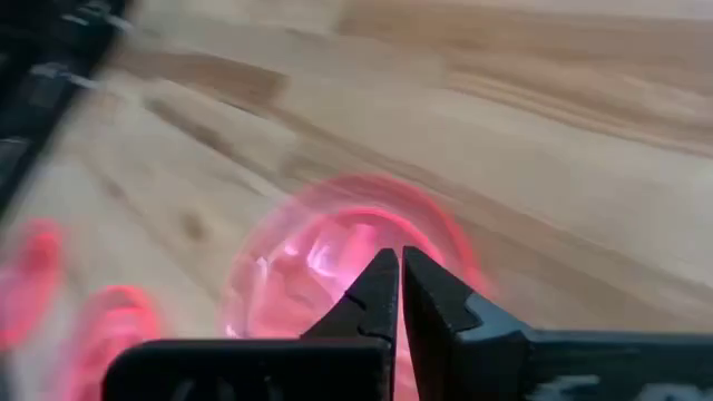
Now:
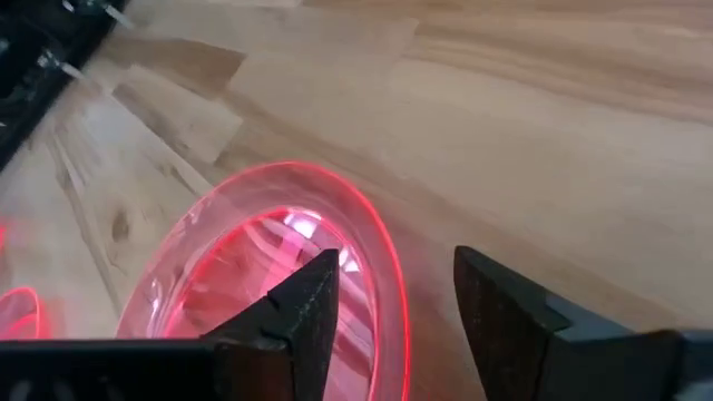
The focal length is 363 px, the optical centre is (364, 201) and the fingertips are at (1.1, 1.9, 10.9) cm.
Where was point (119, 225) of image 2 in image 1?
[191, 228]
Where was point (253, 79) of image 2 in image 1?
[300, 99]
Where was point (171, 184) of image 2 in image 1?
[240, 192]
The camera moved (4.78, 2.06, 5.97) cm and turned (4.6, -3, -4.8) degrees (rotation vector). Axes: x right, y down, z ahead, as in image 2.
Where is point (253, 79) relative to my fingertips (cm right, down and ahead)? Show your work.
In image 1: (300, 99)
Lens distortion: small
Corrected for the turn = (300, 99) rotated by (-4.6, 3, 4.8) degrees = (328, 126)
Disparity in x = 328 - 253 = 75 px
Pixels from centre = 328 - 364 = -36 px
Depth = (focal length * move right - pixels from centre * move ahead) / disparity = (363 * 4.78 - (-36) * 5.97) / 75 = (1735.14 - (-214.92)) / 75 = 1950.06 / 75 = 26.0 cm
Right of the camera = (x - centre x) * depth / focal length = (253 - 364) * 26.0 / 363 = -8.0 cm
Down from the camera = (y - centre y) * depth / focal length = (79 - 201) * 26.0 / 363 = -8.7 cm
Offset = (right, down, depth) - fingertips = (-8.0, -8.7, 26.0) - (1.1, 1.9, 10.9) = (-9.1, -10.6, 15.1) cm
Would the fingertips close on that exact spot? no
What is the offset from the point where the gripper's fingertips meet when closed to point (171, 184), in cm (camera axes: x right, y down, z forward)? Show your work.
In image 1: (240, 192)
Lens distortion: small
Corrected for the turn = (240, 192) rotated by (-4.6, 3, 4.8) degrees = (261, 212)
Disparity in x = 261 - 171 = 90 px
Pixels from centre = 261 - 364 = -103 px
Depth = (focal length * move right - pixels from centre * move ahead) / disparity = (363 * 4.78 - (-103) * 5.97) / 90 = (1735.14 - (-614.91)) / 90 = 2350.05 / 90 = 26.1 cm
Right of the camera: about -14.0 cm
Down from the camera: about -1.2 cm
Offset = (right, down, depth) - fingertips = (-14.0, -1.2, 26.1) - (1.1, 1.9, 10.9) = (-15.1, -3.1, 15.2) cm
Would the fingertips close on that exact spot? no
